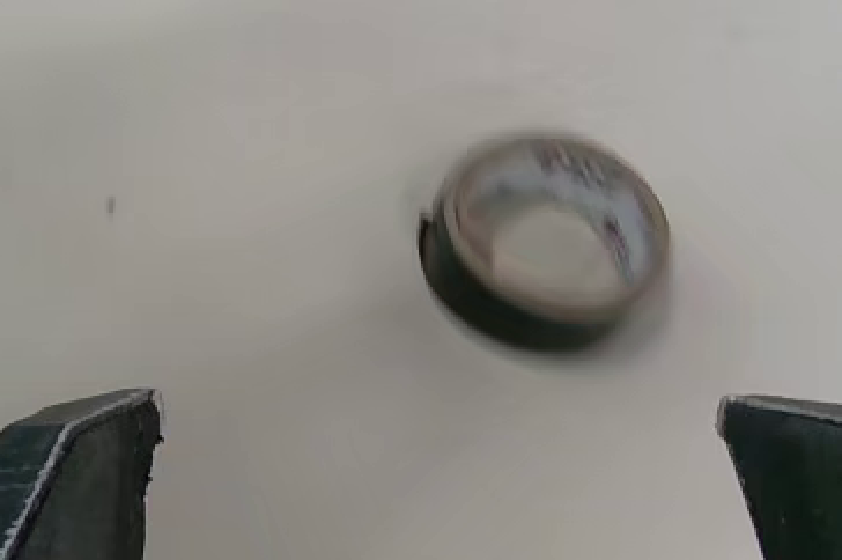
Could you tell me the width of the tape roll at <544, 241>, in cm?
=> 5.1 cm.
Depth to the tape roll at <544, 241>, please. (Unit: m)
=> 0.206 m.
